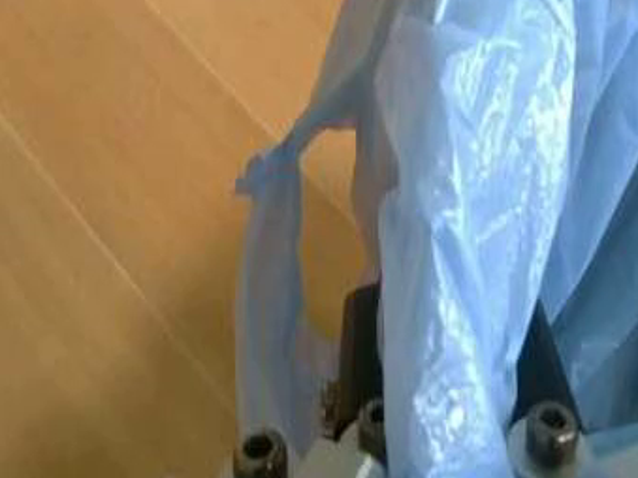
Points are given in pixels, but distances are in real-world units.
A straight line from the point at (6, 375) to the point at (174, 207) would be 13.6 centimeters long.
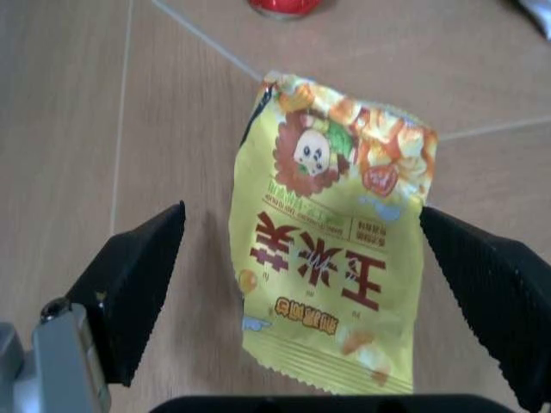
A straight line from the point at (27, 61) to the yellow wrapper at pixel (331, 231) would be 24.9 centimeters long.
